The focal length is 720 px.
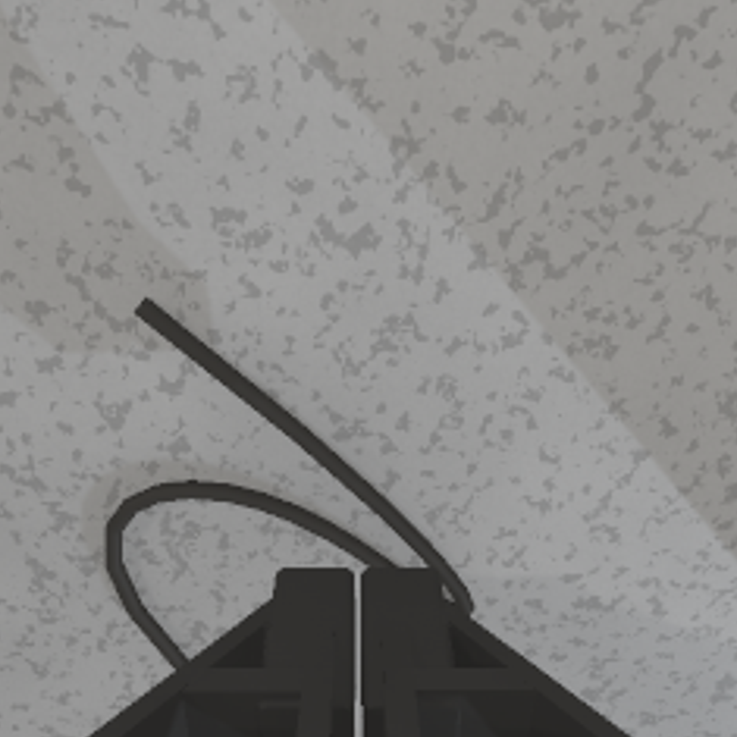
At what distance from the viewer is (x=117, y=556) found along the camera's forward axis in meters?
0.12

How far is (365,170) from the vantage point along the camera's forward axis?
0.319 feet

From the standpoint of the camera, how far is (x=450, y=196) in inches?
3.89

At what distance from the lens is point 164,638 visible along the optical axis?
0.407 feet

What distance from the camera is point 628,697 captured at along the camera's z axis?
0.14 m

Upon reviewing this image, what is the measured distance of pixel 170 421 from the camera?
11.0cm

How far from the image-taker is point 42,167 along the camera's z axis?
0.10 metres

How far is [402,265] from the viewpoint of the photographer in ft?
0.34

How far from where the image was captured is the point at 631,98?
95 mm
